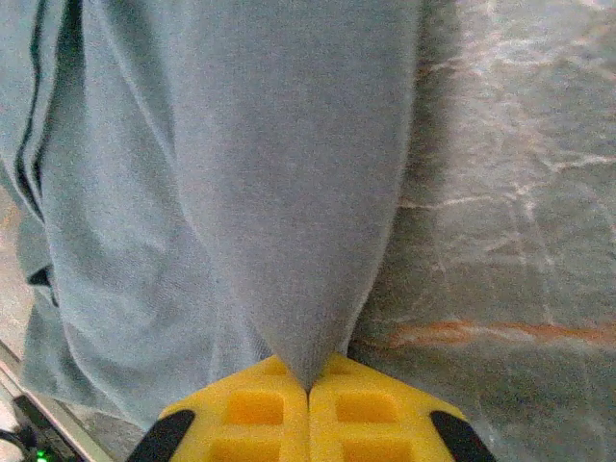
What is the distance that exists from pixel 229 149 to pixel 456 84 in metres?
0.048

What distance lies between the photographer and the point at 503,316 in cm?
7.7

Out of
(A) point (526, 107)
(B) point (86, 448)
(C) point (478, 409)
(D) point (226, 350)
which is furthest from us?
(B) point (86, 448)

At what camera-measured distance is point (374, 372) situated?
78 millimetres

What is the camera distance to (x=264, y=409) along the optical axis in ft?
0.237

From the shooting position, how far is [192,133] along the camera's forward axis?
90mm

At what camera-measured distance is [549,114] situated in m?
0.064

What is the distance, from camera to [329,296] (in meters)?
0.080

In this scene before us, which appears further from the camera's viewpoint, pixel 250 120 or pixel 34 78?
pixel 34 78

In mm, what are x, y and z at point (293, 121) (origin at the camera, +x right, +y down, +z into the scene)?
(-4, -21, 76)

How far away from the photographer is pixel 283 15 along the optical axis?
73mm

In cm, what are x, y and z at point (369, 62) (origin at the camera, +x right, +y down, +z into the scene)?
(1.1, -3.1, 7.1)

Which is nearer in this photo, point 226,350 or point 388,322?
point 388,322

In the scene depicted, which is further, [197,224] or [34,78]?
[34,78]

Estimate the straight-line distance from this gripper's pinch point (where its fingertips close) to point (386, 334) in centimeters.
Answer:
2.1

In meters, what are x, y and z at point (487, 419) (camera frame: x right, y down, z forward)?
(0.040, 0.044, 0.086)

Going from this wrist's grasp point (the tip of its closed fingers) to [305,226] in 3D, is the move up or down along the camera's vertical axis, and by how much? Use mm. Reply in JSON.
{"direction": "up", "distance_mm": 35}

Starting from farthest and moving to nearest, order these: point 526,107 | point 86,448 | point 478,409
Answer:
point 86,448 → point 478,409 → point 526,107

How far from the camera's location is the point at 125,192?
12.2cm

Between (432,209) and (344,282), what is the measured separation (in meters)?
0.025

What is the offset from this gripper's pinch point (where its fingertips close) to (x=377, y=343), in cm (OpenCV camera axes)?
(1.7, -0.5, 0.5)

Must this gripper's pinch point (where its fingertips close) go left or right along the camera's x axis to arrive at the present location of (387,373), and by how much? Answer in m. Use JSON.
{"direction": "right", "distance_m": 0.020}

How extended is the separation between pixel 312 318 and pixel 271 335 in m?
0.011

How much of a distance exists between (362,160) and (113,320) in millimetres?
122

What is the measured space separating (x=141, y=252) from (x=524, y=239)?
11.4 centimetres

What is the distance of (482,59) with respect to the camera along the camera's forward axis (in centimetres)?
6.8
